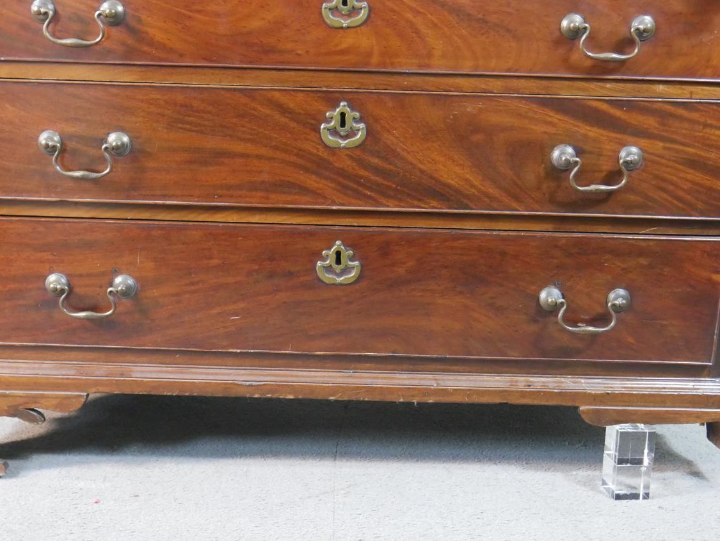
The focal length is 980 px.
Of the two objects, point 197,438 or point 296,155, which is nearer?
point 296,155

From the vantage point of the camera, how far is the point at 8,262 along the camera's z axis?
1485 mm

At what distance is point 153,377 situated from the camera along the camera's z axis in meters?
1.51

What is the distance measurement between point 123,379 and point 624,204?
2.66 feet

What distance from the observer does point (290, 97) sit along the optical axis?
1433 millimetres

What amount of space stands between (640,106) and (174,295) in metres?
0.75

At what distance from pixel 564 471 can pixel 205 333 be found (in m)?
0.63

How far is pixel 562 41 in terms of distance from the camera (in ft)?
4.67

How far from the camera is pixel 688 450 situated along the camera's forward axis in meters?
1.72

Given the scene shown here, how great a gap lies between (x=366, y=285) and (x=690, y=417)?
55cm

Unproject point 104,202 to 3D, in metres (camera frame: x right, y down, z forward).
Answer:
(-0.39, -0.10, 1.47)

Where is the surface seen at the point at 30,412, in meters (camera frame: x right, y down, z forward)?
(-0.55, 0.24, 1.62)

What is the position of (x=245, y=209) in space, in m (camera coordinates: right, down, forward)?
(-0.17, -0.09, 1.48)

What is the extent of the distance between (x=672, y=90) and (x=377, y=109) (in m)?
0.43

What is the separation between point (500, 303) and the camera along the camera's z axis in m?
1.51

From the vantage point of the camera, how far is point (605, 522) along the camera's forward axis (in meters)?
1.46

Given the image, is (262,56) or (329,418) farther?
(329,418)

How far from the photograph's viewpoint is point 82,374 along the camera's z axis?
1.52m

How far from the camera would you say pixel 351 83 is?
143 cm

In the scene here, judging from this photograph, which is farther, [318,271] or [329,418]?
[329,418]

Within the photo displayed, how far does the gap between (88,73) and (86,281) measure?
31 centimetres
